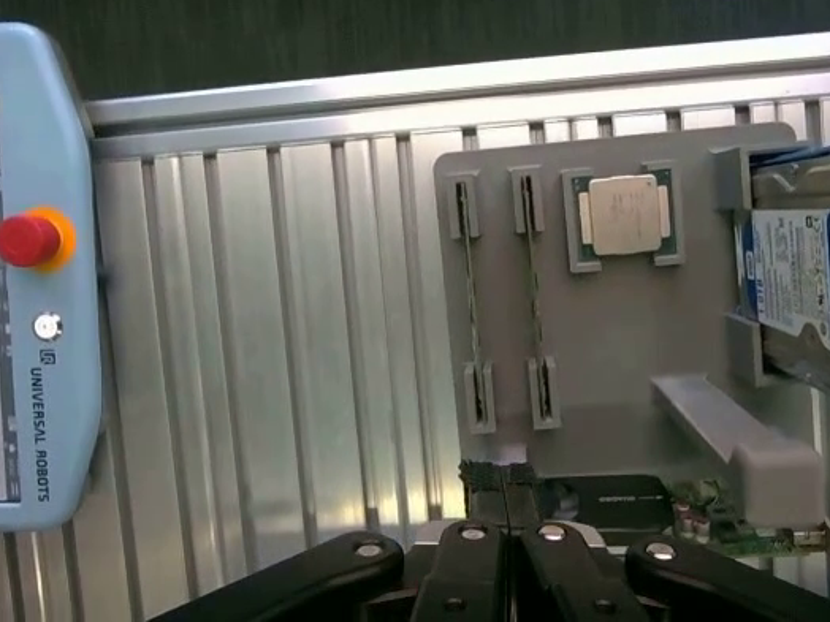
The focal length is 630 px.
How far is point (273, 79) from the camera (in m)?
1.205
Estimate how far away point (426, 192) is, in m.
0.371
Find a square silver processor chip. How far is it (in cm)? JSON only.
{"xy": [623, 216], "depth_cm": 34.7}
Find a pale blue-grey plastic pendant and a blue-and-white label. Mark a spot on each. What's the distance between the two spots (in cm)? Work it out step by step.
Pale blue-grey plastic pendant: at (34, 386), depth ≈ 35.9 cm
Blue-and-white label: at (818, 292), depth ≈ 26.4 cm
Difference across the image ≈ 40.6 cm
Depth difference = 35.9 - 26.4 = 9.5 cm
Distance = √(difference across the image² + depth difference²) = √(40.6² + 9.5²) = 41.7 cm
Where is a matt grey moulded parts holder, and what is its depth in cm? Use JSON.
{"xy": [596, 353], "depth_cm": 36.4}
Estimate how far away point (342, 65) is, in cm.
119.7
